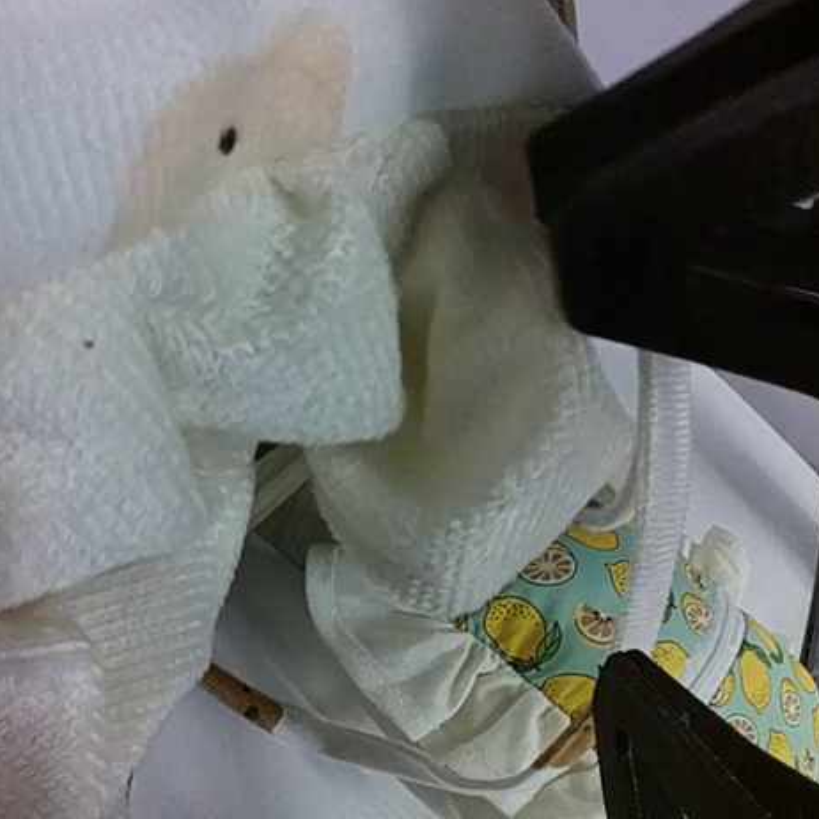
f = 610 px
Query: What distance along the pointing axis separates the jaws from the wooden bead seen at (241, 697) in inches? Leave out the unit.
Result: 2.1
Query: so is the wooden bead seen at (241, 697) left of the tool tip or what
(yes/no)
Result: Yes.
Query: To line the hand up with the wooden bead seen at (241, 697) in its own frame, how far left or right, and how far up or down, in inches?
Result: left 1.6, down 3.1
